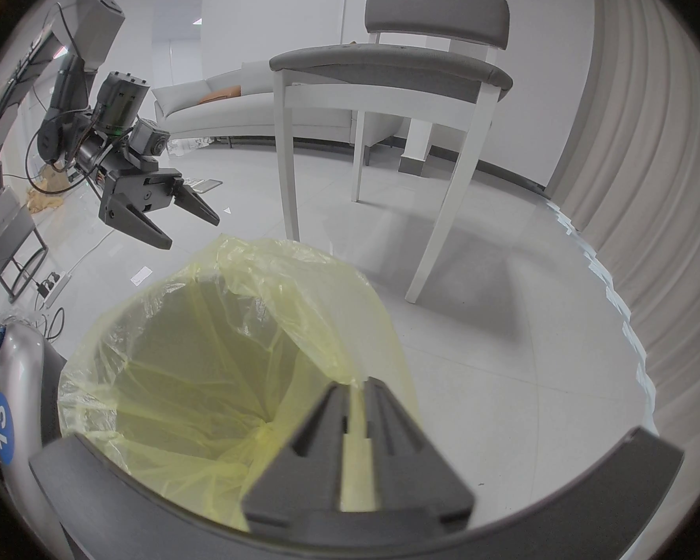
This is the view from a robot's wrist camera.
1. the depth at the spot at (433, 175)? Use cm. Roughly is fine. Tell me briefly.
The distance between the lens and the spot at (433, 175) is 111 centimeters.
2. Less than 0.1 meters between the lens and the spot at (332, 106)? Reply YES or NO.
NO
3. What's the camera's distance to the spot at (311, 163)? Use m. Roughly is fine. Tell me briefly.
From the viewpoint of this photo, the spot at (311, 163) is 1.09 meters away.
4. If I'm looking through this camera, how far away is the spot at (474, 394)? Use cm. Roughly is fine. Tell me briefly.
Measured from the camera, the spot at (474, 394) is 31 centimeters away.
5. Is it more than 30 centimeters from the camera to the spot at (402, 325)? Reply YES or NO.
YES
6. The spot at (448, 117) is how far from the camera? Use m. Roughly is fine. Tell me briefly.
From where the picture was taken, the spot at (448, 117) is about 0.20 meters away.
